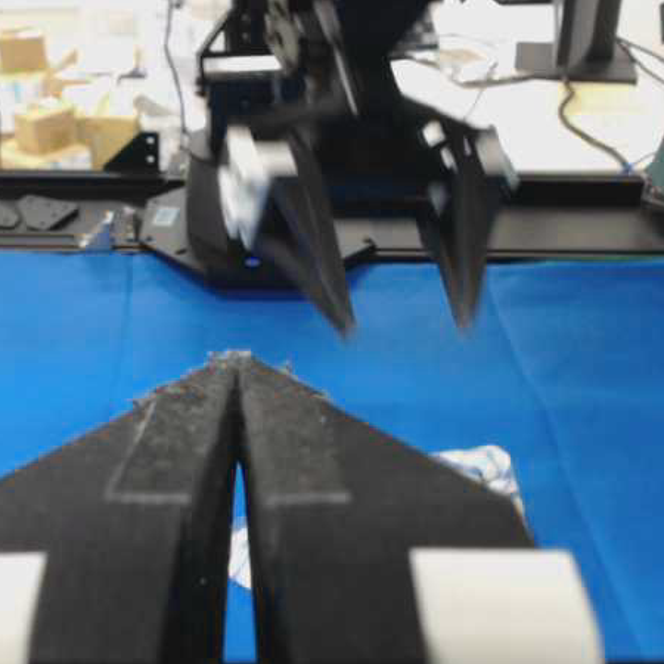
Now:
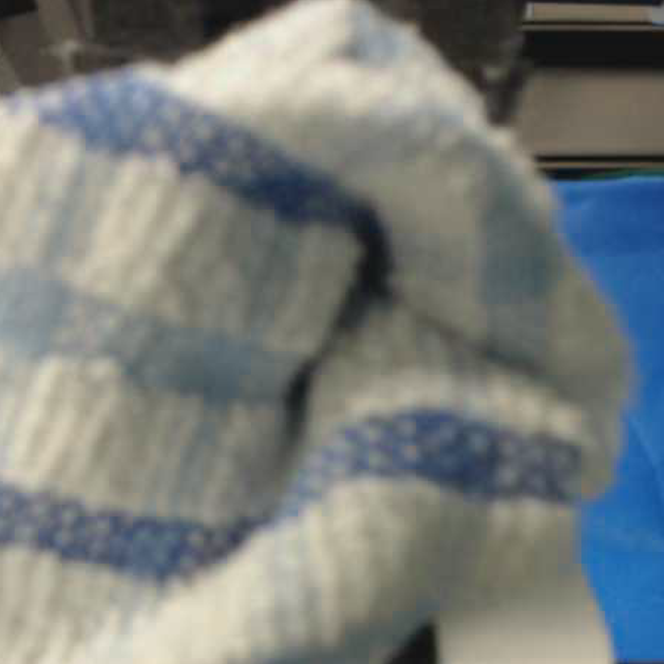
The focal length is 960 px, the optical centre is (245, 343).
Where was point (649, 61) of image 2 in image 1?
[580, 200]
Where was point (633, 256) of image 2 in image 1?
[553, 306]
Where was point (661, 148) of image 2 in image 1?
[582, 250]
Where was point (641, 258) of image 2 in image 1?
[558, 308]
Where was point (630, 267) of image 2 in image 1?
[550, 313]
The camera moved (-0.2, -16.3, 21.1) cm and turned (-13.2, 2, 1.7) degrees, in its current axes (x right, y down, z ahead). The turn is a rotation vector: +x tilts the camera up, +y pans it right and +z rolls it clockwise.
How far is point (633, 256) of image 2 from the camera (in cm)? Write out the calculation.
In image 1: (553, 306)
Lens distortion: small
Without the rotation = (553, 306) rotated by (13.2, -2, -1.7) degrees = (522, 71)
Disparity in y = 71 − 256 = -185 px
Pixels from centre = 71 − 343 = -272 px
Depth = (focal length × move down − pixels from centre × move ahead) / disparity = (960 × (-16.3) − (-272) × 21.1) / (-185) = (-15648 − (-5739.2)) / (-185) = -9908.8 / (-185) = 53.6 cm
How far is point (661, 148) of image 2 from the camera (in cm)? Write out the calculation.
In image 1: (582, 250)
Lens distortion: small
Without the rotation = (582, 250) rotated by (13.2, -2, -1.7) degrees = (555, 10)
Disparity in y = 10 − 148 = -138 px
Pixels from centre = 10 − 343 = -333 px
Depth = (focal length × move down − pixels from centre × move ahead) / disparity = (960 × (-16.3) − (-333) × 21.1) / (-138) = (-15648 − (-7026.3)) / (-138) = -8621.7 / (-138) = 62.5 cm
